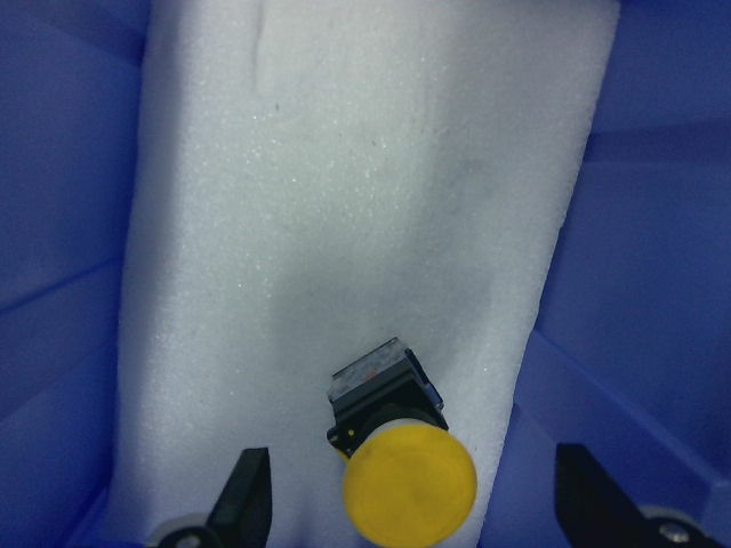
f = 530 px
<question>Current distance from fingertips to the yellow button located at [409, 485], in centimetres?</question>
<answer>1.3 centimeters away.</answer>
